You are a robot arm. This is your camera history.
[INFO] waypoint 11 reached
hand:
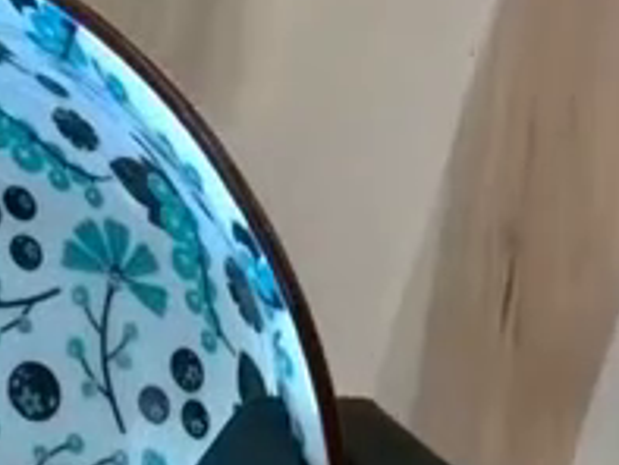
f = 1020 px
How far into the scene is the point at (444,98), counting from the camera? 23.1 cm
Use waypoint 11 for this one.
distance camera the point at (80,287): 14.0 cm
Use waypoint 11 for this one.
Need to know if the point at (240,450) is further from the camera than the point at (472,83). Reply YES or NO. NO
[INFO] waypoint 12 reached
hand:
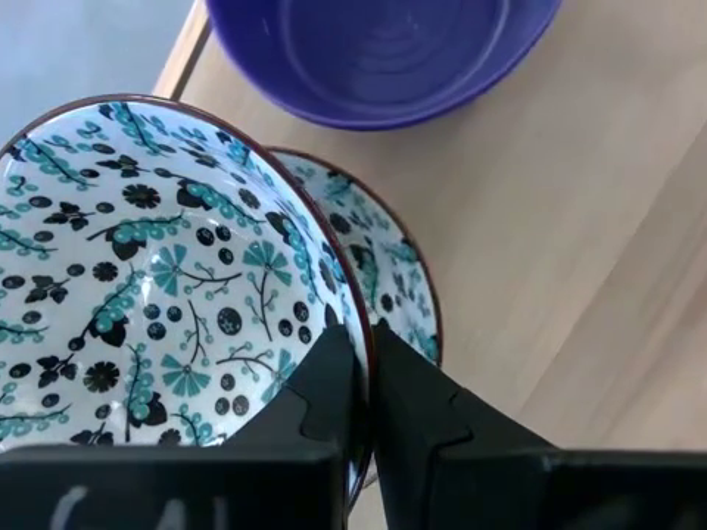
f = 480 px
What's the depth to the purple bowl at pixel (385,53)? 19.7 cm
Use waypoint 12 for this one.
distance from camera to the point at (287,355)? 14.2 cm
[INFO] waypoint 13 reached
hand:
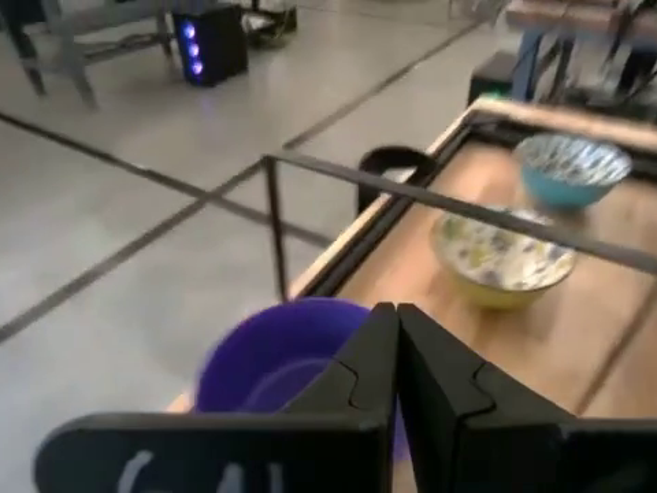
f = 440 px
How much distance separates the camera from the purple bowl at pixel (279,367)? 27.7 cm
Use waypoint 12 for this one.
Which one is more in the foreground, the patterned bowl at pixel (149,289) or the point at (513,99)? The patterned bowl at pixel (149,289)
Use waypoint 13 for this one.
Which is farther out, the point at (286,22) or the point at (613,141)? The point at (286,22)
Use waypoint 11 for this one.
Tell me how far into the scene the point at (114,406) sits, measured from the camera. 14.1 cm
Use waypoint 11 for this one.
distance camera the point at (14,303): 14.4 cm
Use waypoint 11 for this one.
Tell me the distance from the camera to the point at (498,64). 22.9 cm
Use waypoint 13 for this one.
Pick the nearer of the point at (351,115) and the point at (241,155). The point at (241,155)
